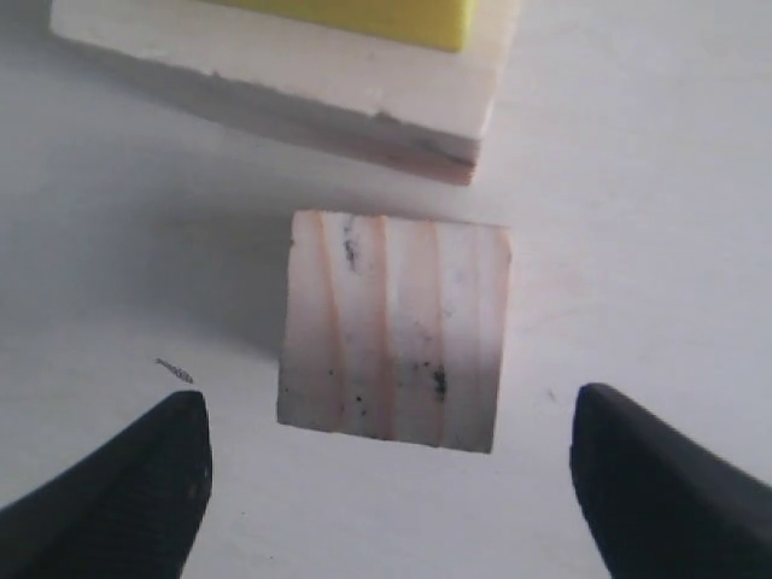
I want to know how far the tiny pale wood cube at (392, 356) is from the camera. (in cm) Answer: 13.2
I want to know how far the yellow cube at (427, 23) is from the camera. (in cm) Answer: 8.8
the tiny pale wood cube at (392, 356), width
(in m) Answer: 0.048
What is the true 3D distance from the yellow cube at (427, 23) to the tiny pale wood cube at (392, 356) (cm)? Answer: 7.1
